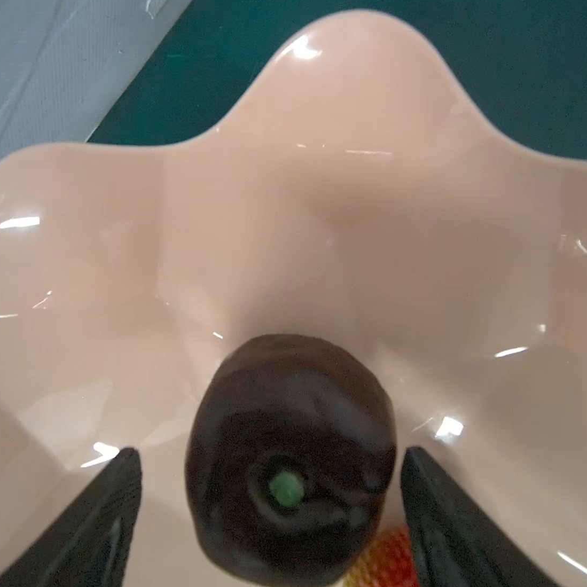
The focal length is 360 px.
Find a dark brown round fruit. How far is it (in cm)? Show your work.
Position in the image: (289, 459)
Endpoints: (190, 435), (387, 489)
Size in the image = √((387 − 190)² + (489 − 435)²) = 204 px
Real size ≈ 5.0 cm
Distance = focal length × real size ÷ size in the image = 360 × 5.0 ÷ 204 = 8.8 cm
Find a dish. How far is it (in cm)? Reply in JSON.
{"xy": [261, 225], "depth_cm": 12.3}
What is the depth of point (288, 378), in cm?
9.1
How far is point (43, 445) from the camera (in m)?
0.130
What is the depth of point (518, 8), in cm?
14.3
